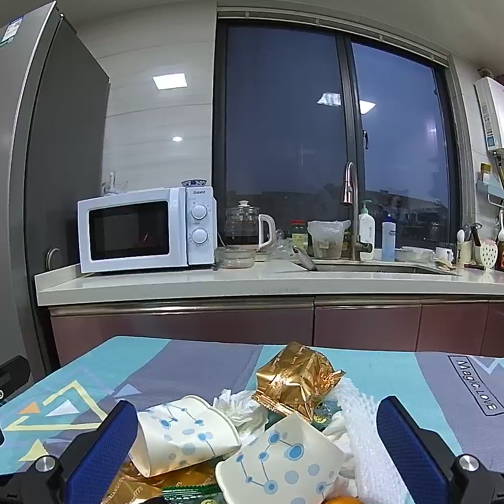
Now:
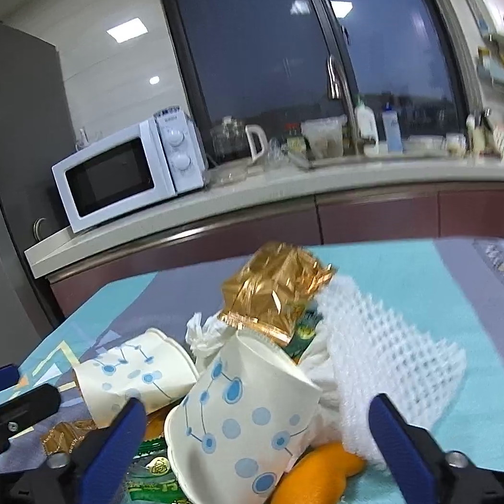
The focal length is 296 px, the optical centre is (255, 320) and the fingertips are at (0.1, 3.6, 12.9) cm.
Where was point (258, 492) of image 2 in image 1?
out of view
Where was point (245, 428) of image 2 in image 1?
[302, 477]
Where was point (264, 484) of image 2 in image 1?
out of view
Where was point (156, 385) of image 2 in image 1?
[208, 443]
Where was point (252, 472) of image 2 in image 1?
out of view
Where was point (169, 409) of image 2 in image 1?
[212, 463]
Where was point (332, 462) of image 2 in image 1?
out of view
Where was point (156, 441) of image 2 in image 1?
[203, 487]
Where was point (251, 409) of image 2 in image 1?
[308, 465]
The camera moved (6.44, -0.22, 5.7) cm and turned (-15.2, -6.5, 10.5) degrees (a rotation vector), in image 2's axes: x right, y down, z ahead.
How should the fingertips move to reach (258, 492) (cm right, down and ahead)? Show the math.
Same point in image 1: out of view, so can't triangulate
Estimated depth ≈ 11.8 cm
Right of the camera ≈ 0.2 cm
Down from the camera ≈ 7.8 cm
From the fingertips = (right, down, depth) − fingertips = (0.2, 7.8, 11.8) − (0.1, 3.6, 12.9) = (0.1, 4.2, -1.1) cm
If I closed now, would that point be between the fingertips? no
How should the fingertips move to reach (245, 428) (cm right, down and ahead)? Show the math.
Same point in image 1: (302, 477)
Lens distortion: too large to triangulate
Estimated depth ≈ 11.7 cm
Right of the camera ≈ -0.4 cm
Down from the camera ≈ 4.5 cm
From the fingertips = (right, down, depth) − fingertips = (-0.4, 4.5, 11.7) − (0.1, 3.6, 12.9) = (-0.5, 0.9, -1.2) cm
If I closed now, would that point be between the fingertips? yes
